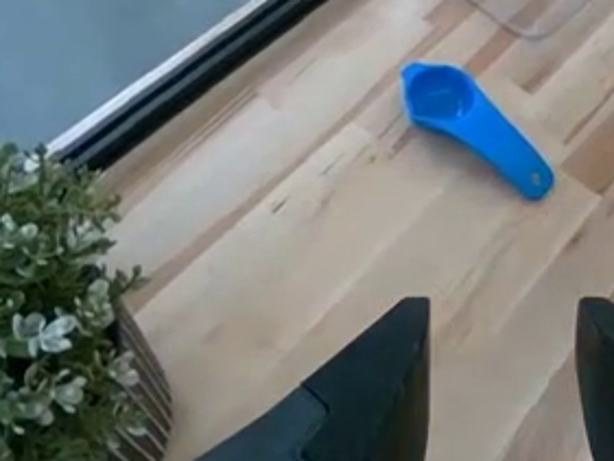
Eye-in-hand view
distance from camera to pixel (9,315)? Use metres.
The range from the camera to pixel (9,315) is 0.257 metres.

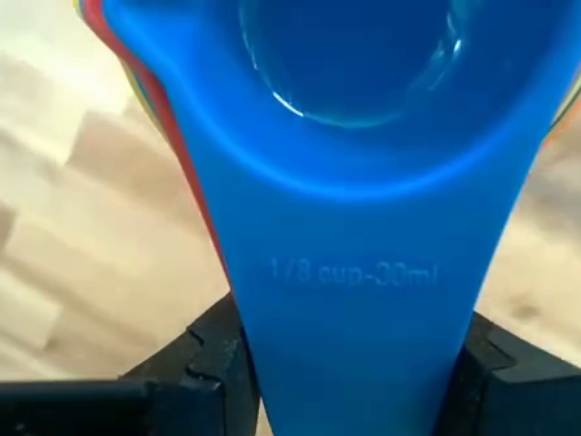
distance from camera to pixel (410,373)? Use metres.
The range from the camera to pixel (410,373) is 0.071 metres.

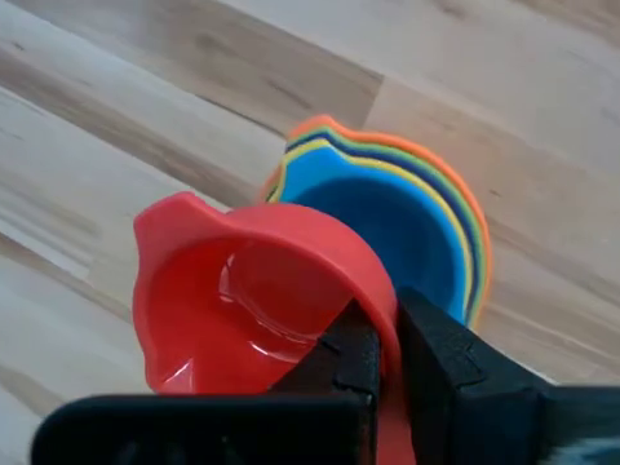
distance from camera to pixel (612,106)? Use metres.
The range from the camera to pixel (612,106) is 0.150 metres.

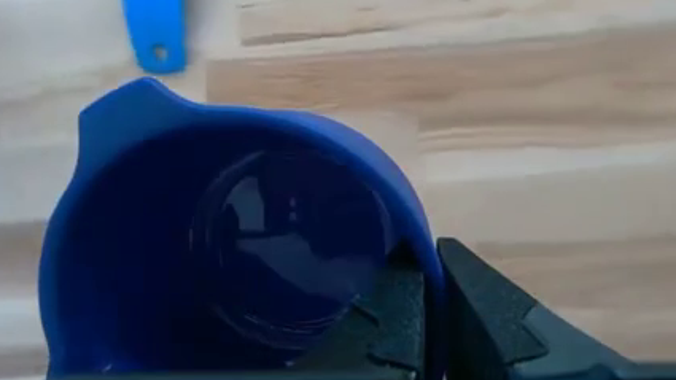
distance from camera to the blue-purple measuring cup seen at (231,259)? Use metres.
The range from the camera to the blue-purple measuring cup seen at (231,259) is 0.141 metres.

